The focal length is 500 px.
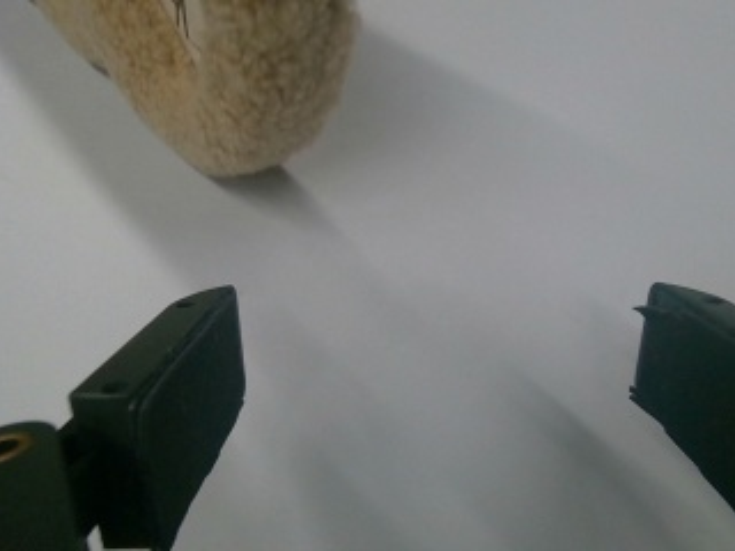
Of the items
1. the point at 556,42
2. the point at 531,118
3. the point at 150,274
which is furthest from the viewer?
the point at 556,42

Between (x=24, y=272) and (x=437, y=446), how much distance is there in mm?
134

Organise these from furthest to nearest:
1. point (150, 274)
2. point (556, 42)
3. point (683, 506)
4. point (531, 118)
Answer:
point (556, 42) → point (531, 118) → point (150, 274) → point (683, 506)

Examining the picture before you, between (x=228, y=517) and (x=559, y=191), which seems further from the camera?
(x=559, y=191)

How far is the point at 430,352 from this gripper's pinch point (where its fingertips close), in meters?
0.024

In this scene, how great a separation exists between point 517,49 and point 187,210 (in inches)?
5.87

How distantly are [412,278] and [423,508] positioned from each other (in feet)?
0.202

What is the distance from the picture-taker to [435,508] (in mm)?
110

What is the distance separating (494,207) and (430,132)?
0.137ft

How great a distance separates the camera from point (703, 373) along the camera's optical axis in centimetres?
7.4

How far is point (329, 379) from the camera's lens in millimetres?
129

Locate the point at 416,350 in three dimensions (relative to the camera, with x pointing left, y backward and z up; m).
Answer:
(-0.013, -0.132, -0.020)

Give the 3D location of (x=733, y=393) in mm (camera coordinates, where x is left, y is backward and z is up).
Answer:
(-53, -69, -17)

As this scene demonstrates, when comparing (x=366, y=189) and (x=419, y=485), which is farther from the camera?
(x=366, y=189)

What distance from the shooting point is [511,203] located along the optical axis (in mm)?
159

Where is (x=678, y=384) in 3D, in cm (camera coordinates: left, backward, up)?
(-5.2, -8.0, -1.8)

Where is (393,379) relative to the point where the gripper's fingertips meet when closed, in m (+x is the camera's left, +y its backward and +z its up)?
(0.008, -0.016, -0.020)

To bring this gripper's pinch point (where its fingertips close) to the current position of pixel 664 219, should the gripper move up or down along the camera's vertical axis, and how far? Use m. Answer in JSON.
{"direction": "up", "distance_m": 0.024}

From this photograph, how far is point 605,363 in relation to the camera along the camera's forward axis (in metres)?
0.126

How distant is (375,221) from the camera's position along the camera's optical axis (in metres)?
0.158

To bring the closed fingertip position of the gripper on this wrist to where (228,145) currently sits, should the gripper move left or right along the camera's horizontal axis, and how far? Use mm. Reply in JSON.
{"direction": "left", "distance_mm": 50}

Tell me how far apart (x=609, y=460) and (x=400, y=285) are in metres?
0.069

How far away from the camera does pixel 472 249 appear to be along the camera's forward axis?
149mm

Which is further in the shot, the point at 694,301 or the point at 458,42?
the point at 458,42

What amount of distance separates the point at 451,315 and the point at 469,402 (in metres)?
0.025

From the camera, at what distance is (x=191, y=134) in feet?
0.481

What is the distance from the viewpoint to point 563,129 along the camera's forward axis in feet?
0.582
